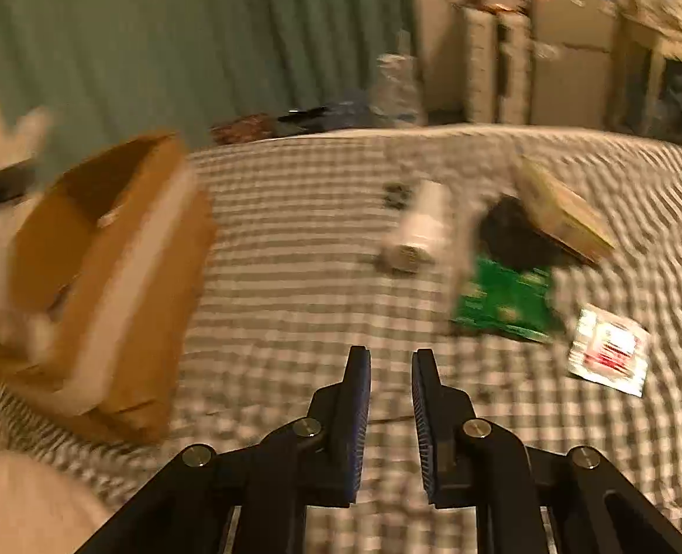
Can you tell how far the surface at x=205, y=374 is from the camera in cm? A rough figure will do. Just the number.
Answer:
29
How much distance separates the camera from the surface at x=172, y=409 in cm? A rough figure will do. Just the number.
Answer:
27
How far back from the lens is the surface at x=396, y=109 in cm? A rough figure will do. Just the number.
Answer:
139
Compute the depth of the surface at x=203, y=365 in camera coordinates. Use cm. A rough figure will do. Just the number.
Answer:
30
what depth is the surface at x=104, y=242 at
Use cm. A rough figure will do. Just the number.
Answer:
23
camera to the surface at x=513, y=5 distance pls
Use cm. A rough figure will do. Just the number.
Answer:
104
